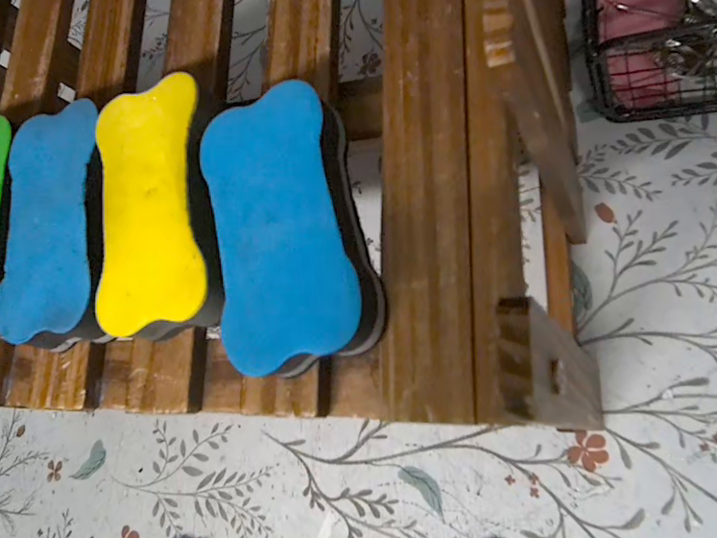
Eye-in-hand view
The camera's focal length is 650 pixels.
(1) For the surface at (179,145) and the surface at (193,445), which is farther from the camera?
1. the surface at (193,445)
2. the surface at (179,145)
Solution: 1
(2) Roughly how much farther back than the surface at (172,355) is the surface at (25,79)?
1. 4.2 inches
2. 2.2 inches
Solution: 2
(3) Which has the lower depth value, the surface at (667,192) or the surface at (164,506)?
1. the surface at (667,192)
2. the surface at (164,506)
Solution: 1
